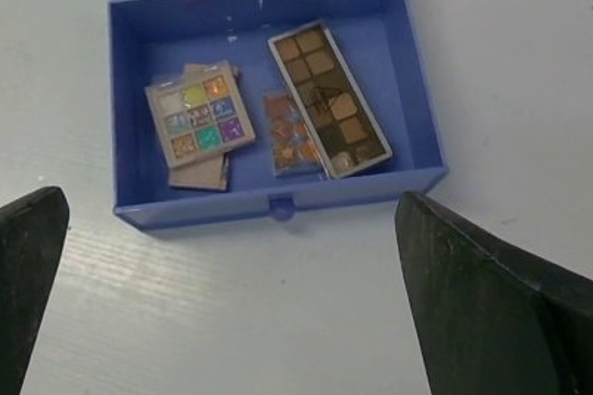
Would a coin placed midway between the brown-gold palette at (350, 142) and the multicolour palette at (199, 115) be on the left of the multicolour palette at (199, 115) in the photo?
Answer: No.
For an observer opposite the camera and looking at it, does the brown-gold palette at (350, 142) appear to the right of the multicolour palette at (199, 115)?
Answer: No.
